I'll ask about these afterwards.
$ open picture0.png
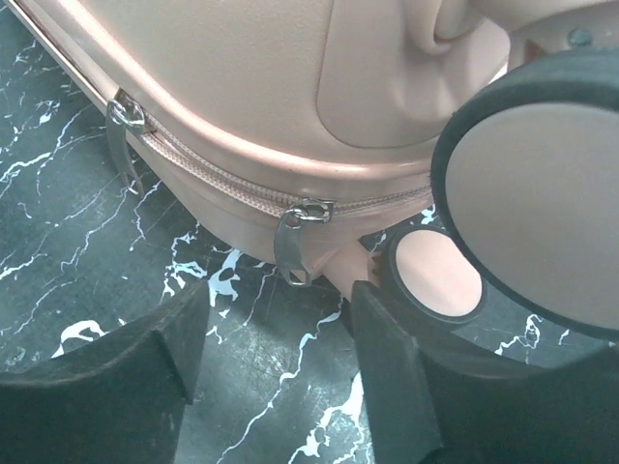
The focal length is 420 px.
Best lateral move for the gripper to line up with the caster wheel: right.
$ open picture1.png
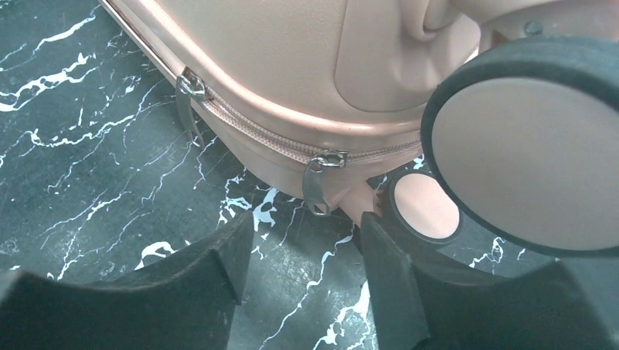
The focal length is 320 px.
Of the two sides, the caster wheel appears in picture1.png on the right.
